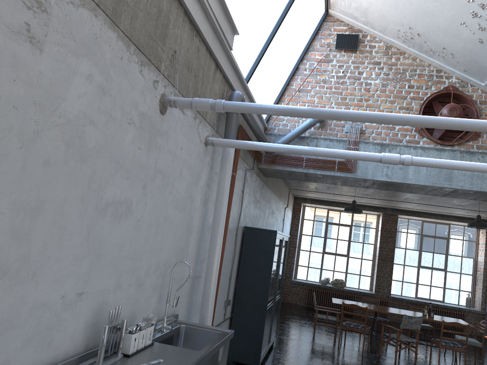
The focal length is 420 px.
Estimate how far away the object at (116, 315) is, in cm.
282.9
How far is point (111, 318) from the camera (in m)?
2.745
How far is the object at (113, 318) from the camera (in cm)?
278.9
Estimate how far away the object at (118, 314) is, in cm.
287.0
